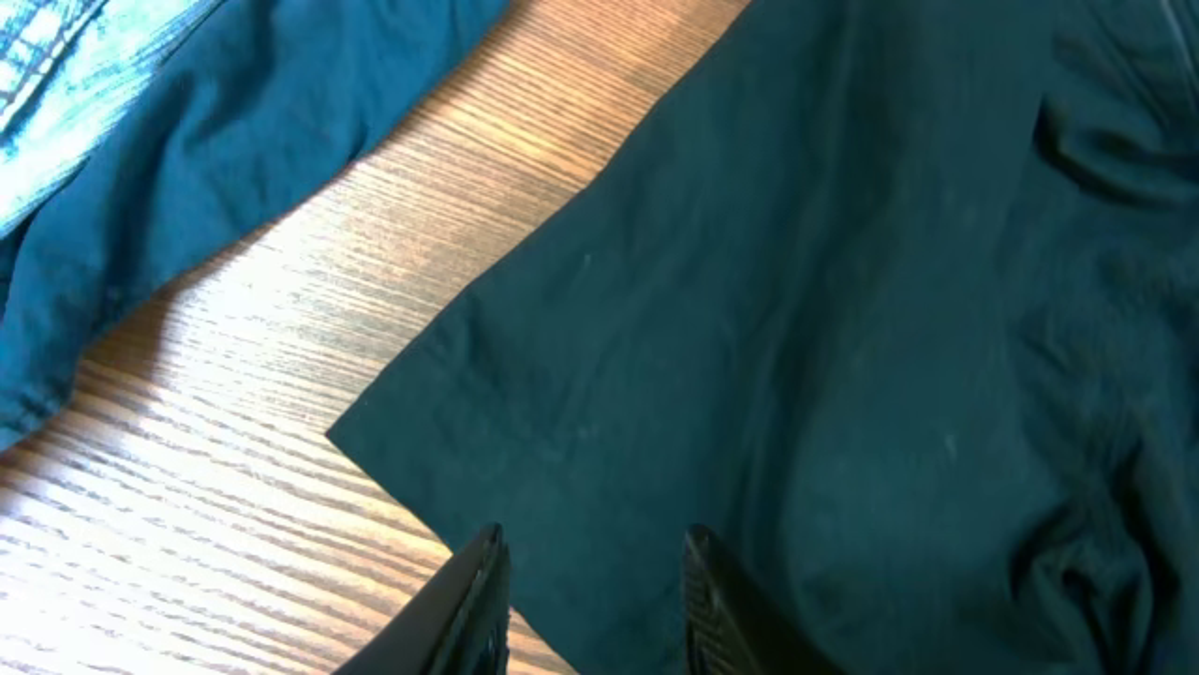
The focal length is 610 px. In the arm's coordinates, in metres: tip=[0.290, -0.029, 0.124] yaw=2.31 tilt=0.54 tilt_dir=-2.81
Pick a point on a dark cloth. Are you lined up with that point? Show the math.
Dark cloth: at (296, 75)
Spot straight below the gripper: (514, 441)
Error right in the picture ≈ -0.077 m
Error up in the picture ≈ 0.124 m
Picture right, in the arm's axes = (cos(yaw), sin(yaw)) = (cos(2.31), sin(2.31)) = (-0.674, 0.739)
Picture up, in the arm's axes = (-sin(yaw), cos(yaw)) = (-0.739, -0.674)
Move = error right * picture right + error up * picture up = -0.077 * (-0.674, 0.739) + 0.124 * (-0.739, -0.674) = (-0.040, -0.140) m
Target = tip + move = (0.290, -0.029) + (-0.040, -0.140) = (0.250, -0.169) m
Length of the move = sqrt((-0.040)^2 + (-0.140)^2) = 0.146 m
Lined up (within 0.02 m)? 0.146 >= 0.02, so no
